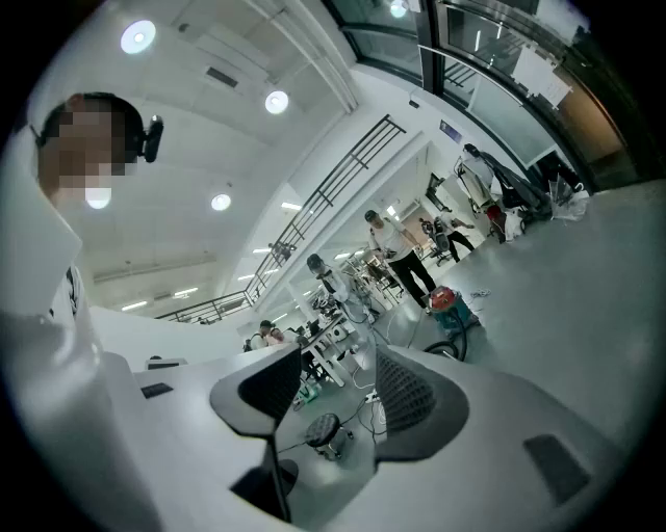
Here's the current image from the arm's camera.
Along the camera's viewing axis, the point at column 449, row 190 is 2.85 metres out.
The actual distance between the point at column 409, row 152 and the point at column 426, row 139 is close to 0.48 metres.
From where the picture was taken, the point at column 426, row 139 is about 2.50 metres away.
From the viewpoint of this photo, the point at column 409, row 152 is 2.72 metres away.
